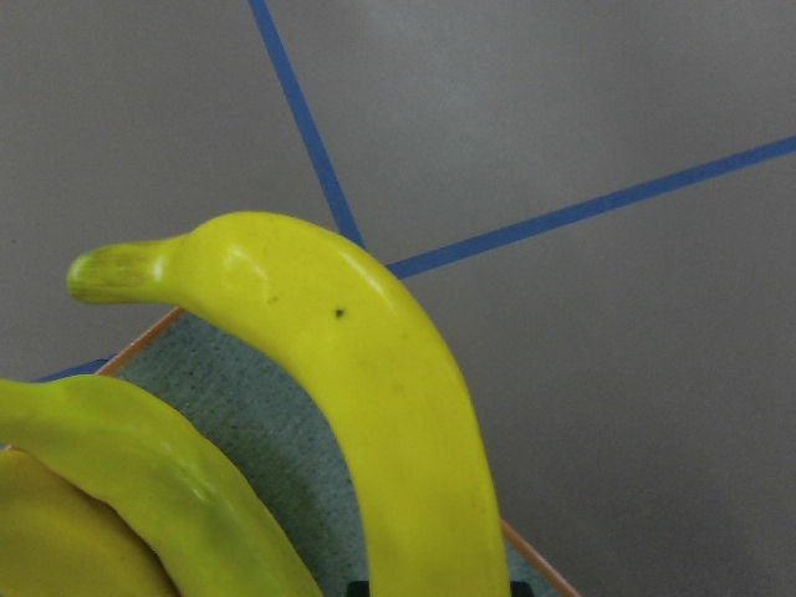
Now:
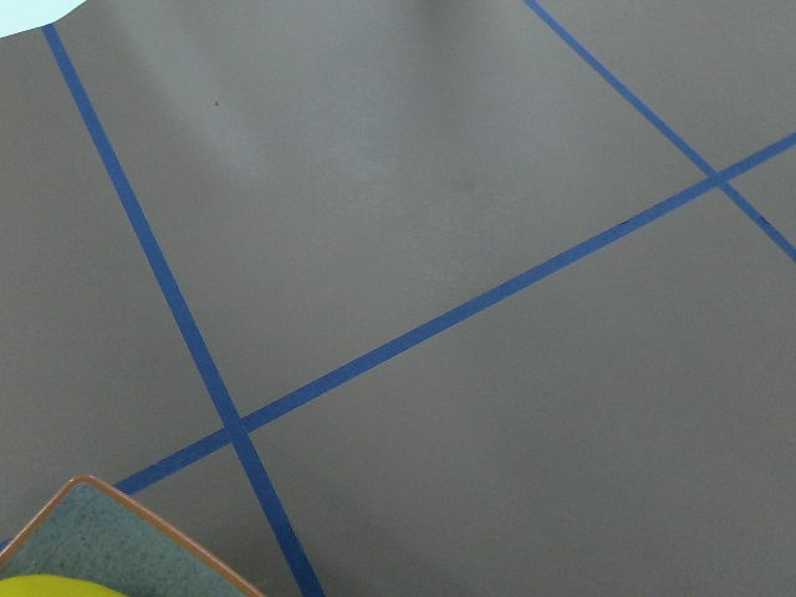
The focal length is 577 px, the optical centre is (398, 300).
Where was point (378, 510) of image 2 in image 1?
[578, 373]
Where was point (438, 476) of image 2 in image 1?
[649, 344]
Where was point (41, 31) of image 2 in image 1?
out of view
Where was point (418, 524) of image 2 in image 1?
[625, 393]
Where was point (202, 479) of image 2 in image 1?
hidden
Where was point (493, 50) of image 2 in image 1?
out of view
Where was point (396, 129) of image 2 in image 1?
out of view
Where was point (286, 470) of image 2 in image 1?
[473, 320]
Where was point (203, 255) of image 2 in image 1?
[377, 86]
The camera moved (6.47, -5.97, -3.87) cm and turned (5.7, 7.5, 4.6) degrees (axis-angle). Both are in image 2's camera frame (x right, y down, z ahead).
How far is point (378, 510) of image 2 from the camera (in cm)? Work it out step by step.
In image 1: (578, 373)
Lens distortion: small
Corrected for the turn = (578, 373) rotated by (-5.7, -7.5, -4.6) degrees = (508, 417)
Disparity in x = 508 - 378 = 130 px
Pixels from centre = 508 - 398 = 110 px
Depth = (focal length * move right - pixels from centre * move ahead) / disparity = (577 * 6.47 - 110 * (-3.87)) / 130 = (3733.19 - (-425.7)) / 130 = 4158.89 / 130 = 32.0 cm
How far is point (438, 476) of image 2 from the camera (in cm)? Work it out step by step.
In image 1: (649, 344)
Lens distortion: small
Corrected for the turn = (649, 344) rotated by (-5.7, -7.5, -4.6) degrees = (571, 382)
Disparity in x = 571 - 438 = 133 px
Pixels from centre = 571 - 398 = 173 px
Depth = (focal length * move right - pixels from centre * move ahead) / disparity = (577 * 6.47 - 173 * (-3.87)) / 133 = (3733.19 - (-669.51)) / 133 = 4402.7 / 133 = 33.1 cm
